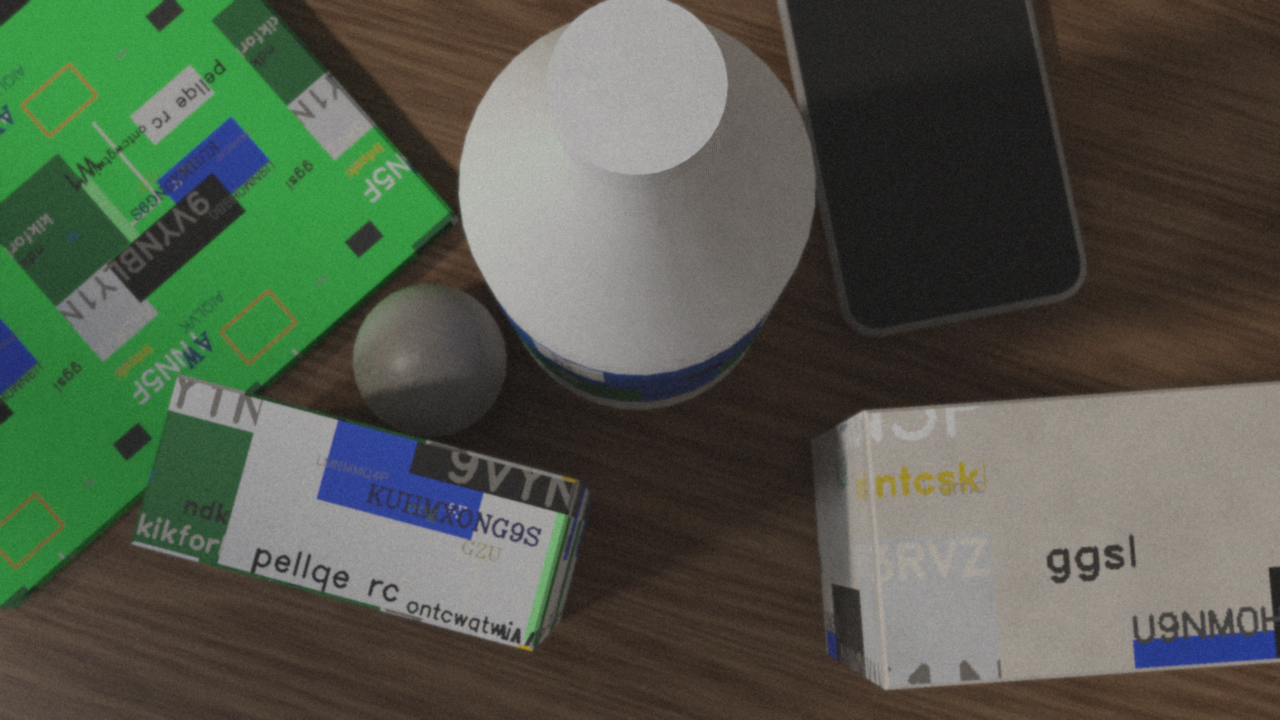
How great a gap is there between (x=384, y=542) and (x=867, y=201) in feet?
0.749

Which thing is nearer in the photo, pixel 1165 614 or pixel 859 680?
pixel 1165 614

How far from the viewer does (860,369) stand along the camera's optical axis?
698 mm

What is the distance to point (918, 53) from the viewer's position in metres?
0.697

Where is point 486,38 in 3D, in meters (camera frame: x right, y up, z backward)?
(-0.045, 0.094, -0.705)

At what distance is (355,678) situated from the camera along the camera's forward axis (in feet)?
2.269

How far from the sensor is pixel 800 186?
50.6cm

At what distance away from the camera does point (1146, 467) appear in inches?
20.86

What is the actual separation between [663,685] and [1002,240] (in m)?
0.160

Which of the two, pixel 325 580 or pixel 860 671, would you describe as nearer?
pixel 325 580

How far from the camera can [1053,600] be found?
0.528 m

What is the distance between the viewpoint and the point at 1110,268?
700 mm

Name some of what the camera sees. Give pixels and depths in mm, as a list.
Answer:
- bottle [637,201]: 432 mm
- ball [429,360]: 655 mm

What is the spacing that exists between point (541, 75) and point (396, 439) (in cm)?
8.7

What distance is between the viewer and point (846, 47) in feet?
2.286

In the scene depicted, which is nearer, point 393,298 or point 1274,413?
point 1274,413

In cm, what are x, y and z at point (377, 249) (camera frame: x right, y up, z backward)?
(-7.5, 3.1, -68.8)

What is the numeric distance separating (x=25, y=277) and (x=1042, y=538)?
313 millimetres
